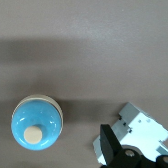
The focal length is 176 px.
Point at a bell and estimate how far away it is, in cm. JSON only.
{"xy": [37, 121], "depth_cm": 19.1}
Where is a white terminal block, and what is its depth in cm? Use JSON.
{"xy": [136, 134], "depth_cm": 19.0}
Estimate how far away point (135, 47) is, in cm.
21.3
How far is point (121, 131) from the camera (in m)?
0.200
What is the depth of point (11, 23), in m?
0.212
